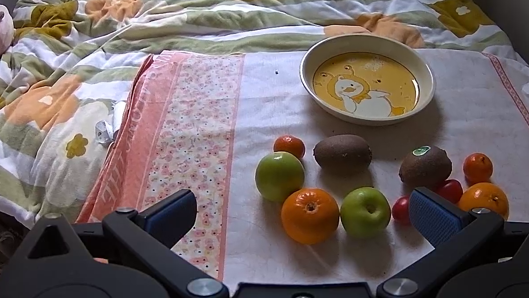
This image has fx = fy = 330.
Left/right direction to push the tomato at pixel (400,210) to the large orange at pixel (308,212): left.
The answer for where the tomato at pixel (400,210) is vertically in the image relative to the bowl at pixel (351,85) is down.
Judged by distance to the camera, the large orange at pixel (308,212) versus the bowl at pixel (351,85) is closer.
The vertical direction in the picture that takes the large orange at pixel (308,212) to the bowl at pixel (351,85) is up.
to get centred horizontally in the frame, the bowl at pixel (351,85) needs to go left.
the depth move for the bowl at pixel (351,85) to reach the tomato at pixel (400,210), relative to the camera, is closer
